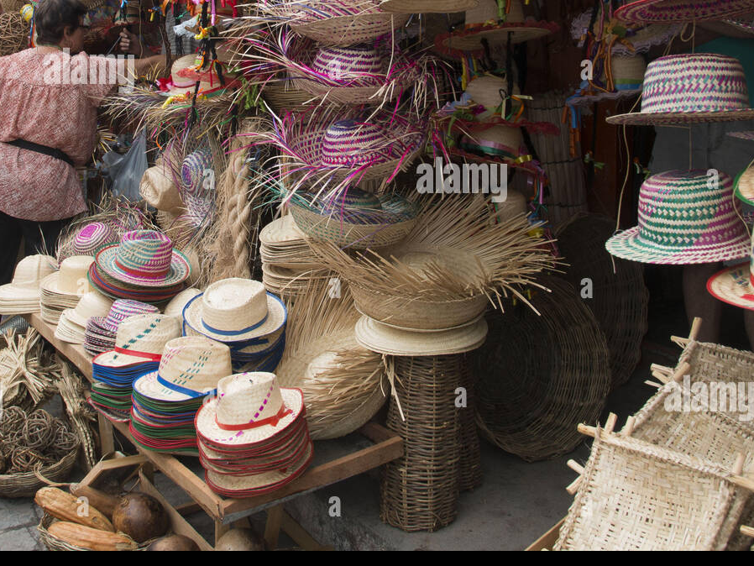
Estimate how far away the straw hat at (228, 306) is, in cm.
299.4
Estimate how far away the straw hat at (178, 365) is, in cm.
273.0
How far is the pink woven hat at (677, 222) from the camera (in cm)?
201.8
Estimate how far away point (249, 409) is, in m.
2.44
